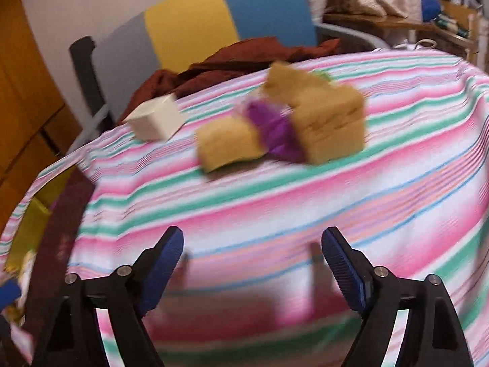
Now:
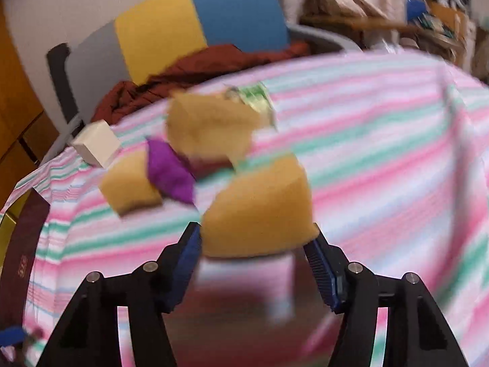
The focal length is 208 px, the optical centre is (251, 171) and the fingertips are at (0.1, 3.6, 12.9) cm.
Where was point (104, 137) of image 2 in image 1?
[169, 110]
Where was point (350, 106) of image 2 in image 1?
[394, 95]
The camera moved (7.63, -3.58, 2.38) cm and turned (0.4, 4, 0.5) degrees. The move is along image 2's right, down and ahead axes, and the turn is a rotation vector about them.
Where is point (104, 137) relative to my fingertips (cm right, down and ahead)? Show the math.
Same point in image 1: (169, 110)
Lens distortion: too large to triangulate
Depth ~ 24.8 cm
Right of the camera ~ -21.8 cm
Down from the camera ~ -5.1 cm
Offset = (right, down, depth) - fingertips = (-21.8, -5.1, 24.8) - (0.1, 3.6, 12.9) = (-21.9, -8.7, 11.9) cm
Is that point where the fingertips would close? no
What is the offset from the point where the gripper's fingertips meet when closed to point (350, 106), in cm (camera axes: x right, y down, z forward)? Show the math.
Same point in image 1: (394, 95)
Lens distortion: too large to triangulate
Depth ~ 23.1 cm
Right of the camera ~ 12.5 cm
Down from the camera ~ -8.2 cm
Offset = (right, down, depth) - fingertips = (12.5, -8.2, 23.1) - (0.1, 3.6, 12.9) = (12.4, -11.8, 10.2) cm
Is that point where the fingertips would close? no
